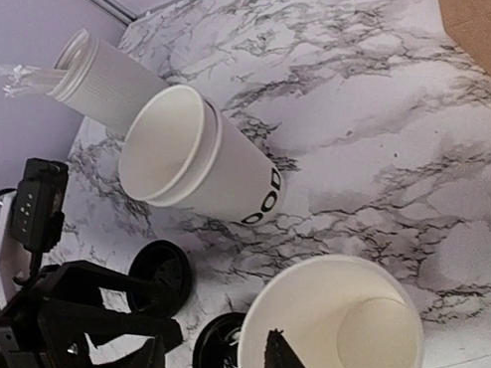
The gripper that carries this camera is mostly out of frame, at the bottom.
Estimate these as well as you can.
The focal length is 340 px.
**Question:** How far away along the pointing direction is the black lid near column 215, row 367 from the gripper fingertips, in centimeters? Use a full sentence.
**Answer:** Looking down the gripper's axis, the fingertips are behind the black lid near column 215, row 367 by 10.5cm.

**Question:** What is the two-direction offset between the gripper axis and the black lid near column 215, row 367, in centimeters? Use a full sentence.
**Answer:** You point straight at the black lid near column 215, row 367 after moving 0.3cm right and 17.4cm down.

**Question:** Give me the fingertip distance to the cup near column 189, row 160. Measure in centimeters. Use a full sentence.
**Answer:** The separation between the fingertips and the cup near column 189, row 160 measures 12.9cm.

